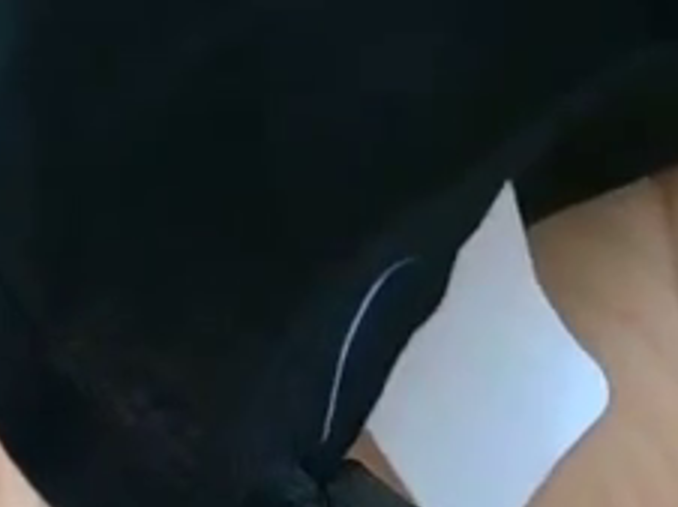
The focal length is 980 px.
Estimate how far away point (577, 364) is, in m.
0.15
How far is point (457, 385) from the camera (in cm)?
15.6
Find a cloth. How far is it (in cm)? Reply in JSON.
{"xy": [145, 58], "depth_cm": 17.5}
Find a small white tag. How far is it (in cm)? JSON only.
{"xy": [493, 400], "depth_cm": 15.5}
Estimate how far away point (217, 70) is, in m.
0.17
